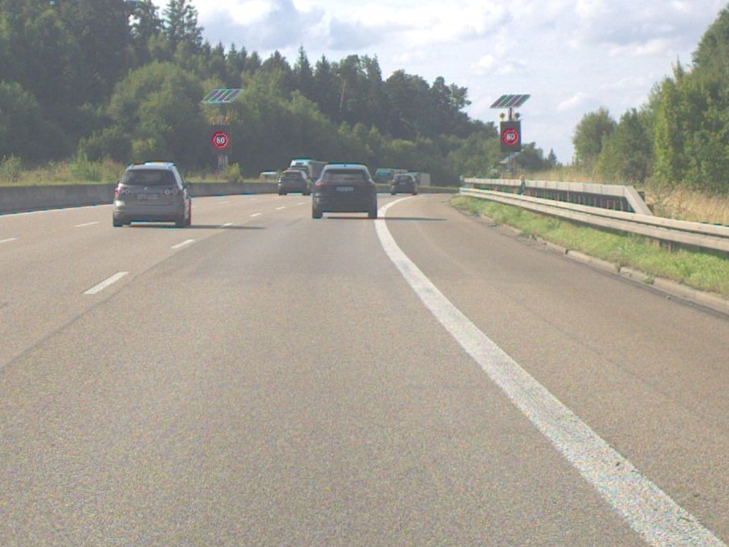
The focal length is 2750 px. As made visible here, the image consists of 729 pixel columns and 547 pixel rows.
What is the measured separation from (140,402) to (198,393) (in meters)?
0.86

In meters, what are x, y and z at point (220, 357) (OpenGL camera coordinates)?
(-1.10, -0.63, -20.99)

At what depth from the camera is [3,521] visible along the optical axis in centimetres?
1144

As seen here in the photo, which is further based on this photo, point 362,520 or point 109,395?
point 109,395

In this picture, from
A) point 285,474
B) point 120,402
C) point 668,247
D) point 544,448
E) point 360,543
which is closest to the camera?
point 360,543

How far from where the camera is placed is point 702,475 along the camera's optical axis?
531 inches

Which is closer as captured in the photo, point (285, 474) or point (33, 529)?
point (33, 529)

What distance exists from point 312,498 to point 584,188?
176 feet

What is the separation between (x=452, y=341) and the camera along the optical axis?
2332 centimetres

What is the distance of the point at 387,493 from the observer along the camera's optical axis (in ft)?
41.0

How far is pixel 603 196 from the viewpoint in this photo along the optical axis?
197 ft

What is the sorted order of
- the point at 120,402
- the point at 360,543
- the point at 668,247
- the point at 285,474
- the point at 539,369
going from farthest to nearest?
1. the point at 668,247
2. the point at 539,369
3. the point at 120,402
4. the point at 285,474
5. the point at 360,543

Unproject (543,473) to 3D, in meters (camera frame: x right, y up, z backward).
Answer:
(0.87, -0.97, -13.46)

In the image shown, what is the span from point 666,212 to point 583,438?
28.6 metres

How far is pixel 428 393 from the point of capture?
59.3ft

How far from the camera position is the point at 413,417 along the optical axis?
1636 centimetres

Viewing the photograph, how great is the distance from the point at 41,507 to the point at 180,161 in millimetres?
54012

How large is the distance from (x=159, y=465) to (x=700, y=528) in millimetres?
3274

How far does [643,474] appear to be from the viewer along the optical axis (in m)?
13.4

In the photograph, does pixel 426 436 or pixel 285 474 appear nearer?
pixel 285 474

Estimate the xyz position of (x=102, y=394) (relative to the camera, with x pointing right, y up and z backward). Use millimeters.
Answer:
(-1683, -773, -17666)

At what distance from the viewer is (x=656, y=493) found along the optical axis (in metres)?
12.7

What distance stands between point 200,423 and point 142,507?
3.84 meters
